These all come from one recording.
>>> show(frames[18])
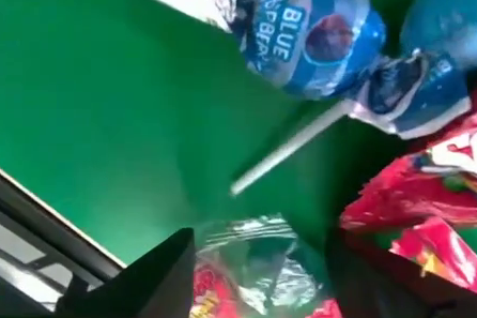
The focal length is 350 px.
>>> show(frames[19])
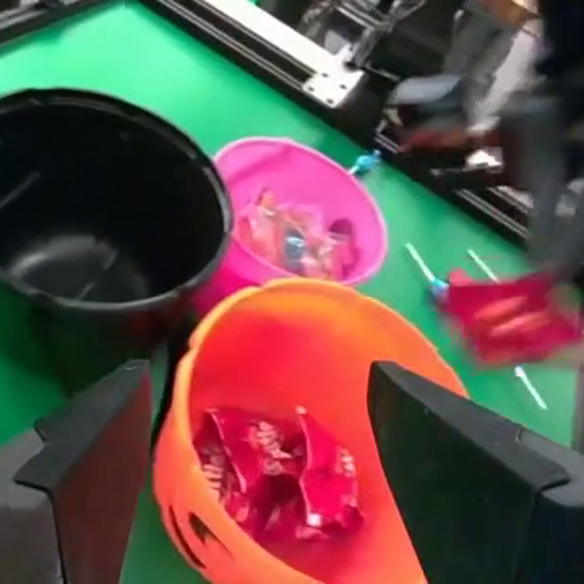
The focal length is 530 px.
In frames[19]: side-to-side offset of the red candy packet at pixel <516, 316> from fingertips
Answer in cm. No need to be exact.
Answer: 12 right
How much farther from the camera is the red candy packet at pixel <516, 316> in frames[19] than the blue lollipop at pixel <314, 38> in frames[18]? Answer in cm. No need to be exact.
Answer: 16
